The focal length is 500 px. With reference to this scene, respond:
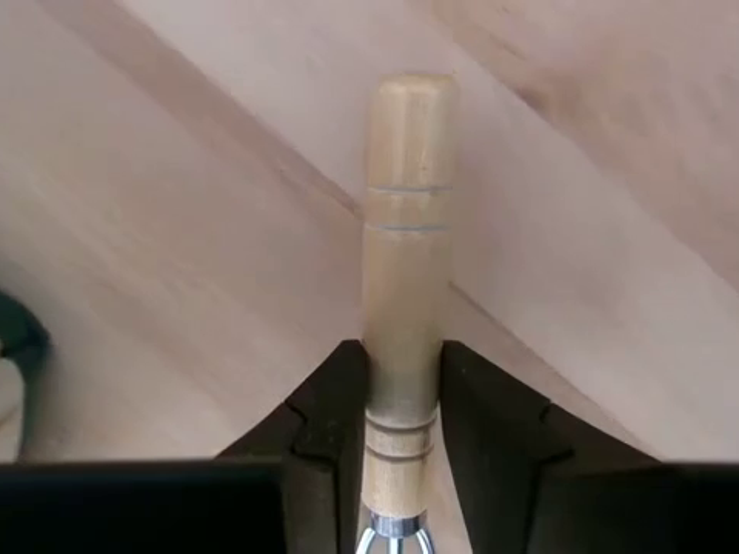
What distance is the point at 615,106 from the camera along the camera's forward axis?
0.125m

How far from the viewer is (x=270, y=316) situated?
142 millimetres

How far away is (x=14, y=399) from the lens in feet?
0.431

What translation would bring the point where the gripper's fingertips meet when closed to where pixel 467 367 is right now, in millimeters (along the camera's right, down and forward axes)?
(10, -4, -20)

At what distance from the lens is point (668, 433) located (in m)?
0.138

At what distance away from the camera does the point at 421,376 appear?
10.1 centimetres

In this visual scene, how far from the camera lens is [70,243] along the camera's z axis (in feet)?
0.469

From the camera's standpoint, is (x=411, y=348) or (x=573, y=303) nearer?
(x=411, y=348)

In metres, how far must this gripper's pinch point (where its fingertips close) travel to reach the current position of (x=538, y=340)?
0.047

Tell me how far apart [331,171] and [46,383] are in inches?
4.35

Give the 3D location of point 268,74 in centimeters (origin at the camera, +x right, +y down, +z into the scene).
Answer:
(-2.7, -5.3, 13.0)

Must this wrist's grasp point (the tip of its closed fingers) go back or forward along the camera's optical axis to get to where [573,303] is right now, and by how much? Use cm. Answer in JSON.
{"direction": "forward", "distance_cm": 2.5}

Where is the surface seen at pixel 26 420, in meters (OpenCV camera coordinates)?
(-0.109, 0.046, 0.154)

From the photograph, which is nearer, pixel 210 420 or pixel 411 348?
pixel 411 348

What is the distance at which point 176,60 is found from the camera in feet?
0.432

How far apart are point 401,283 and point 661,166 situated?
0.079 m

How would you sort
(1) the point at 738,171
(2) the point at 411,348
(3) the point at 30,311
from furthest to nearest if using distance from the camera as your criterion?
(3) the point at 30,311, (1) the point at 738,171, (2) the point at 411,348

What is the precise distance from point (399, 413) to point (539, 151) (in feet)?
0.247

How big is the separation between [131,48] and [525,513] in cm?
14.2

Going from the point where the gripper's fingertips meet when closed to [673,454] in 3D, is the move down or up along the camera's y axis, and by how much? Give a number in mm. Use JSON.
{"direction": "down", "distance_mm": 29}

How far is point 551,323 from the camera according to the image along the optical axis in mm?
135

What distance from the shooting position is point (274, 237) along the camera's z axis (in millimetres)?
138

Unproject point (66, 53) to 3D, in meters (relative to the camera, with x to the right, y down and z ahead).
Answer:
(-0.083, -0.061, 0.134)

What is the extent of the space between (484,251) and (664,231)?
0.150ft

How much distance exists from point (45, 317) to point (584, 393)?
15.9 centimetres

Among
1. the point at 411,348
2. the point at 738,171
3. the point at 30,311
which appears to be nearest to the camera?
the point at 411,348
